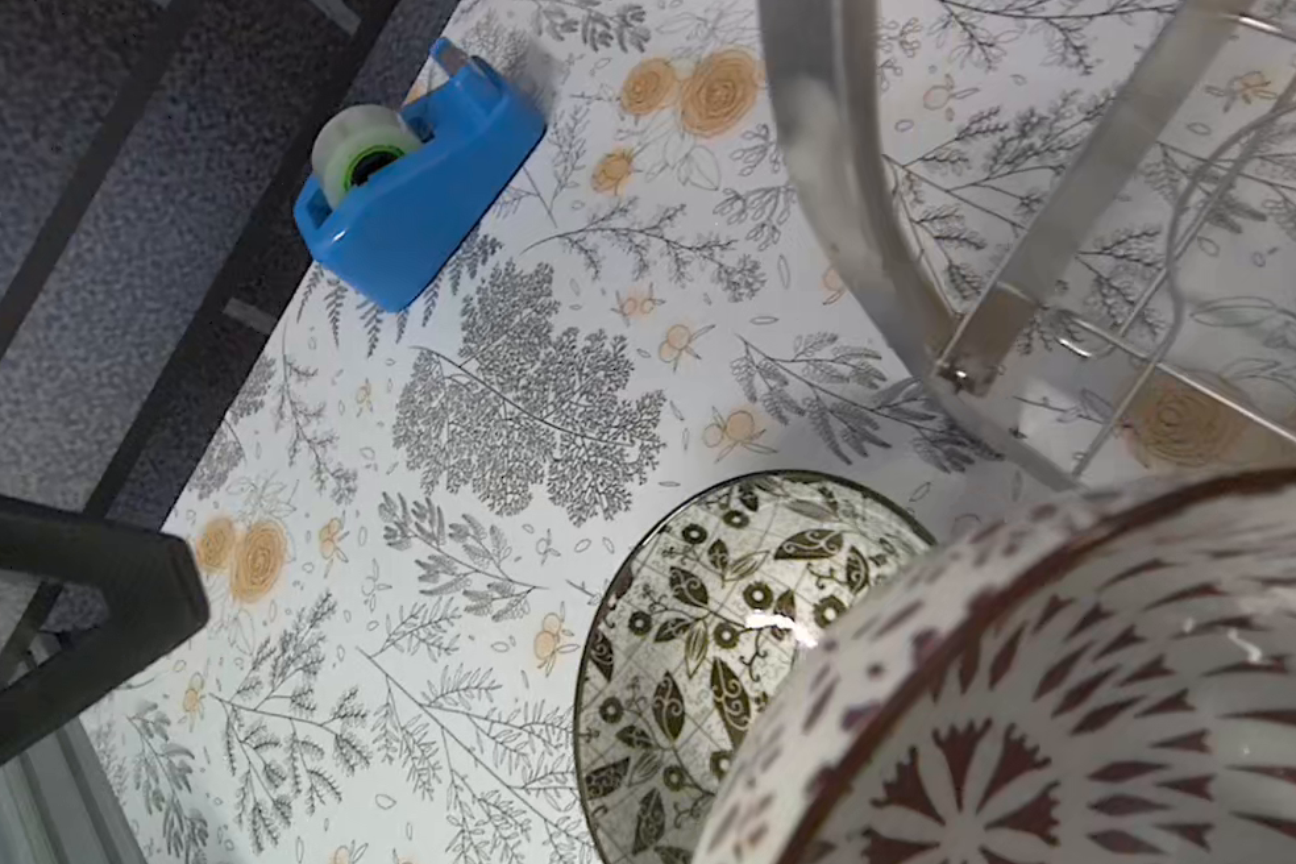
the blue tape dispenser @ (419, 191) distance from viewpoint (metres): 0.41
